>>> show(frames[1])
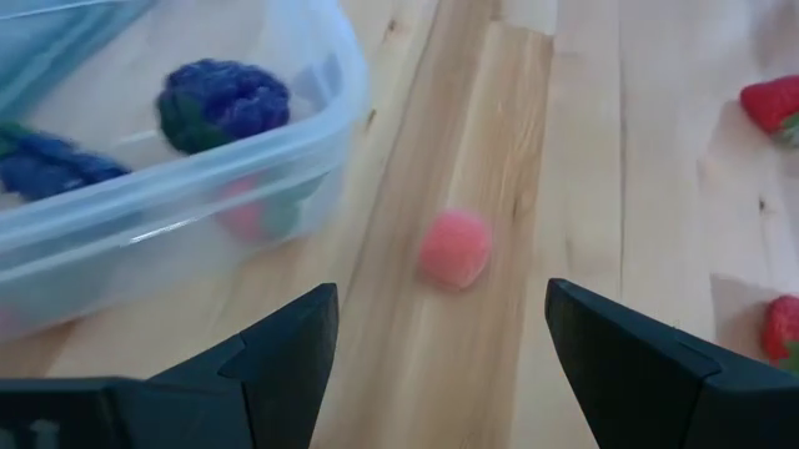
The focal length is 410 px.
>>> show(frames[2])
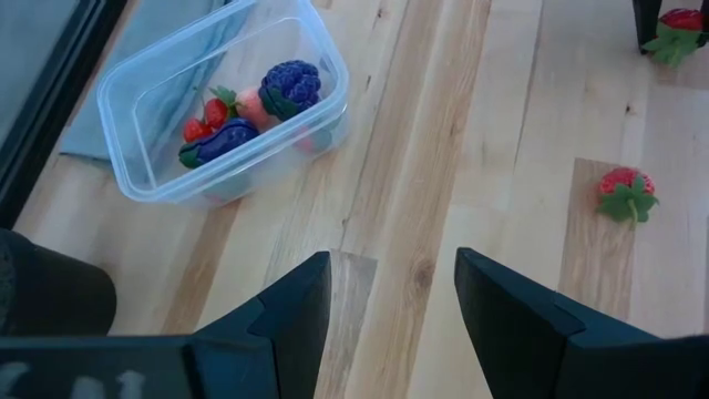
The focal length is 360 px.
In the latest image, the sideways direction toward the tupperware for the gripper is left.
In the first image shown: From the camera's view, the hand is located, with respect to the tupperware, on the right.
